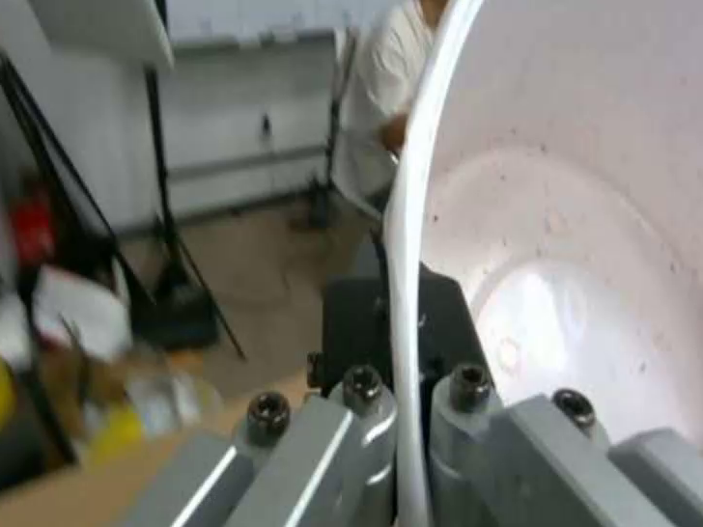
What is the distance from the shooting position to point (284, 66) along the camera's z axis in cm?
276.7

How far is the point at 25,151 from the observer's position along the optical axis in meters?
2.19

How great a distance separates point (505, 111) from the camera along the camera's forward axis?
8.40 inches

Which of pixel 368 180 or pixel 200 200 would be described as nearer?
pixel 368 180

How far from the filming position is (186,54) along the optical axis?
2.45 metres

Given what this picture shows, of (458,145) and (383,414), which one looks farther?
(458,145)

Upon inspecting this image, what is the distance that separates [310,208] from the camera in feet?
9.75

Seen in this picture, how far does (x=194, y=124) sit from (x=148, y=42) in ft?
4.35

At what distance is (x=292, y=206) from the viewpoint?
122.17 inches

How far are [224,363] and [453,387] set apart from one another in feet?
6.44

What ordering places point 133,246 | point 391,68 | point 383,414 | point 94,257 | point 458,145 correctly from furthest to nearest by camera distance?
1. point 133,246
2. point 94,257
3. point 391,68
4. point 458,145
5. point 383,414

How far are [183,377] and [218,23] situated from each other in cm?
143.2

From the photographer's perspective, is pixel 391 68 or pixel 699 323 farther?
pixel 391 68

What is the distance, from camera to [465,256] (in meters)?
0.21

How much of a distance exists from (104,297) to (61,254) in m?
0.62

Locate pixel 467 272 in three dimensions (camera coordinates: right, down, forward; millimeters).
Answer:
(51, 3, 210)

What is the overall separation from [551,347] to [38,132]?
8.167 feet

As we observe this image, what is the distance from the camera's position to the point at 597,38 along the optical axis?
205 mm

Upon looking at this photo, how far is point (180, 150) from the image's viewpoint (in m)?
2.61

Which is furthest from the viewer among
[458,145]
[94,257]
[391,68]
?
[94,257]

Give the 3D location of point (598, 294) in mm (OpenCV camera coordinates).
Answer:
(116, 11, 223)

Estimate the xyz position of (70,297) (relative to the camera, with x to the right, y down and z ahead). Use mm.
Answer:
(-957, 87, 1564)

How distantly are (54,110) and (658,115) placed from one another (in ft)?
8.55
